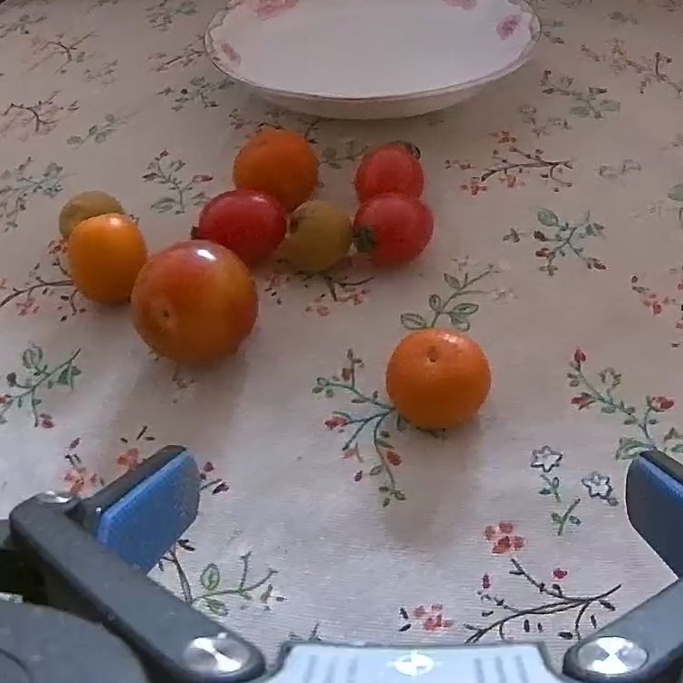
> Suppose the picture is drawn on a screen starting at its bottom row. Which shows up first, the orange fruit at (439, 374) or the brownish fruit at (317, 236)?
the orange fruit
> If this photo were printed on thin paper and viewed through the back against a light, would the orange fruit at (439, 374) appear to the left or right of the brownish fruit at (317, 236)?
left
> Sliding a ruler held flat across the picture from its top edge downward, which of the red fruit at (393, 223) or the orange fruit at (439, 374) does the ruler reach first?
the red fruit
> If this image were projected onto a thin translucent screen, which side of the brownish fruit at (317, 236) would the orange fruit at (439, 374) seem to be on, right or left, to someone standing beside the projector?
right
